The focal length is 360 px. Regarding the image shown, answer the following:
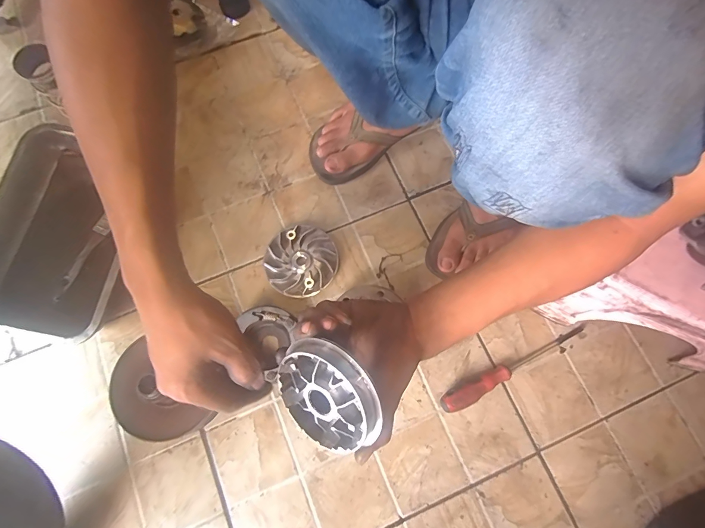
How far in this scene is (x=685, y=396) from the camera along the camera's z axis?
1.599 feet

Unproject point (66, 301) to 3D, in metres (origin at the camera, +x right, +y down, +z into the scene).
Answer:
(-0.409, 0.054, 0.519)

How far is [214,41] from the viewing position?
25.72 inches

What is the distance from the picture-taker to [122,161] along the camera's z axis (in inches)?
10.04

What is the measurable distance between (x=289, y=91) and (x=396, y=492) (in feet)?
2.120

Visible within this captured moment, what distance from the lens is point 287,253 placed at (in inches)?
21.25

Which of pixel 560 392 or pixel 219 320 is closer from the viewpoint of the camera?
pixel 219 320

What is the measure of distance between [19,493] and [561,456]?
618mm

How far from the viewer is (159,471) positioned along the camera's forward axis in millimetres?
471

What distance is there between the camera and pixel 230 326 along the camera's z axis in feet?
0.943

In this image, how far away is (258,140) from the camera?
60.9 cm

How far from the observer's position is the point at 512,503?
1.488 ft

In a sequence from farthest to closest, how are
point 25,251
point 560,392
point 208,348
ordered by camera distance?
point 25,251
point 560,392
point 208,348

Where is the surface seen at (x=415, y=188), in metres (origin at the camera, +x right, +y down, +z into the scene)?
(0.103, -0.122, 0.581)

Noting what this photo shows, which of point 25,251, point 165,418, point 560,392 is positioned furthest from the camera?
point 25,251

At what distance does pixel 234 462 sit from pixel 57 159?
0.546 metres

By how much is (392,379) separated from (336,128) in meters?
0.411

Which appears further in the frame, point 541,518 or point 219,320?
point 541,518

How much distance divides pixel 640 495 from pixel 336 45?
2.118 ft

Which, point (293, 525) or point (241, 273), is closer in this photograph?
point (293, 525)

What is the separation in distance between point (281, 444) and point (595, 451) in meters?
0.420

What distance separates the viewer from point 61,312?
0.507 metres

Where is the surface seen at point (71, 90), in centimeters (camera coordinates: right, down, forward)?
(-18.6, -11.5, 24.3)
